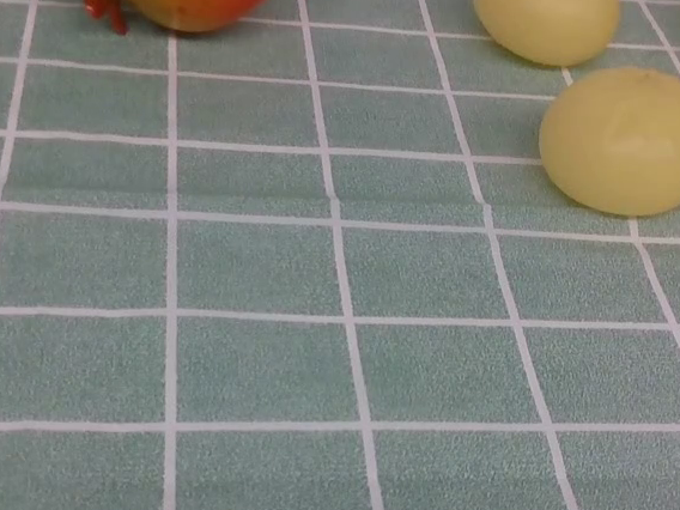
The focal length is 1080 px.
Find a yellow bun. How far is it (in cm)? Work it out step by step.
Location: (624, 135)
Edges: (627, 67), (627, 216)
Apparent span = 216 - 67 = 149 px
True span ≈ 4.7 cm
Distance from the camera = focal length * true span / apparent span = 1080 * 4.7 / 149 = 34.1 cm
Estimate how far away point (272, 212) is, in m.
0.33
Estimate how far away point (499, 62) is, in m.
0.41
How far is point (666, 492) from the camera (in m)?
0.28
